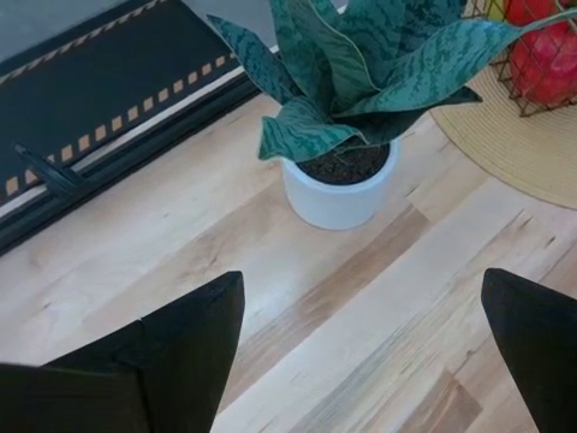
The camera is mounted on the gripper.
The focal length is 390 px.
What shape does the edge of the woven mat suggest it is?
Round

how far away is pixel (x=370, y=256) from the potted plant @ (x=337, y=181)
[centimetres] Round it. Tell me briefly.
roughly 9 centimeters

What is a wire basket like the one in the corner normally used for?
It is normally used for holding and storing things such as fruit.

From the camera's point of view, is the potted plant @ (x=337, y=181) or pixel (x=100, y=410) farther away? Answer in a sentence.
The farther one is the potted plant @ (x=337, y=181).

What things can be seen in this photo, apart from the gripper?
Potted plant, wooden surface, woven mat, wire basket with fruit, black-framed object

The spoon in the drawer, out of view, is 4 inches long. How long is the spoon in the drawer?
4 inches

